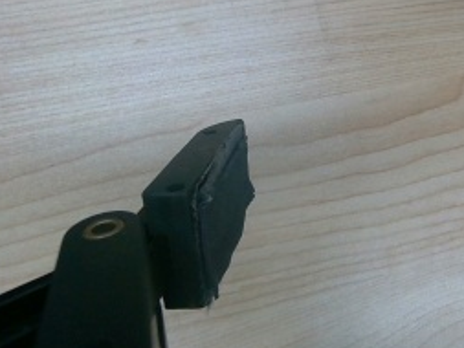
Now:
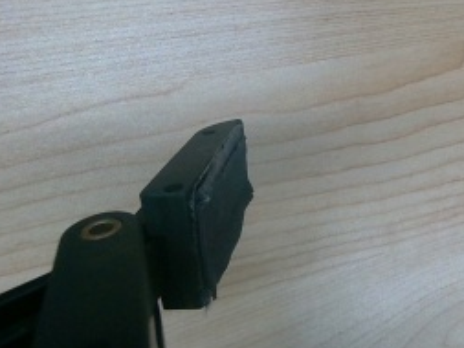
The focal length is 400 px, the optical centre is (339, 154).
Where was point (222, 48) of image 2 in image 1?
[236, 88]
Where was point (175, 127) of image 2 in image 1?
hidden
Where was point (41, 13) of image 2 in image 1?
[81, 62]
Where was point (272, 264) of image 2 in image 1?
[279, 284]
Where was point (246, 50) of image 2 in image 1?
[258, 89]
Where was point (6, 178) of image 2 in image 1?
[50, 206]
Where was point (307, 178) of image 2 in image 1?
[312, 205]
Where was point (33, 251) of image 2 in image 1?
hidden
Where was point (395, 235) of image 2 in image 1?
[393, 258]
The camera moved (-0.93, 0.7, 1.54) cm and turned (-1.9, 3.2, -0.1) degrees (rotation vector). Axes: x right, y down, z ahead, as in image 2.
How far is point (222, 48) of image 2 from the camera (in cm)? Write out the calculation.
In image 1: (236, 88)
Lens distortion: small
With the camera's turn undone = (236, 88) rotated by (1.9, -3.2, 0.1) degrees = (211, 73)
Disparity in y = 73 - 48 = 25 px
Pixels from centre = 73 - 154 = -81 px
Depth = (focal length * move down - pixels from centre * move ahead) / disparity = (400 * 0.7 - (-81) * 1.54) / 25 = (280 - (-124.74)) / 25 = 404.74 / 25 = 16.2 cm
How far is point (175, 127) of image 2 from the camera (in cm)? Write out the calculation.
In image 1: hidden, so can't triangulate
Depth by eye: about 15.4 cm
